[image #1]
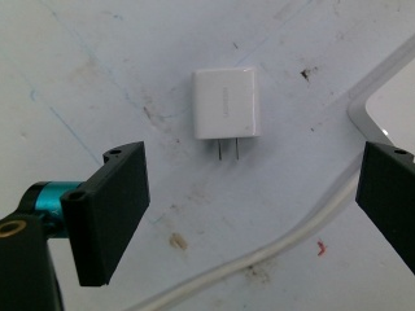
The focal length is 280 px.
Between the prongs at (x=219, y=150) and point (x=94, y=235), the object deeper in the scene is the prongs at (x=219, y=150).
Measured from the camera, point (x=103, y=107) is 23 cm away.
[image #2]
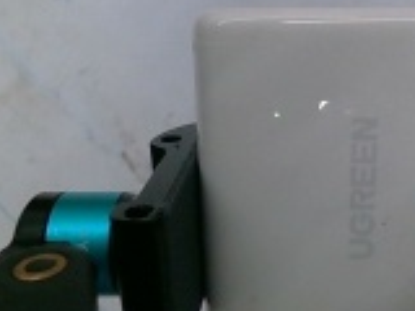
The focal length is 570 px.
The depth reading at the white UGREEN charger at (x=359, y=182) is 8 cm.
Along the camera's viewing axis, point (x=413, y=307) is 9 cm out.
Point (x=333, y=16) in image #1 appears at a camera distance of 21 cm.
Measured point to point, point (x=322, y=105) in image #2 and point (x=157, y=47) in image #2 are 18 cm apart.
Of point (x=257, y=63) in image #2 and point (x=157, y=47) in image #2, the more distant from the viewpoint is point (x=157, y=47) in image #2.
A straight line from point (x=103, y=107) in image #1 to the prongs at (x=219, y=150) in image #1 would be 10 cm long.
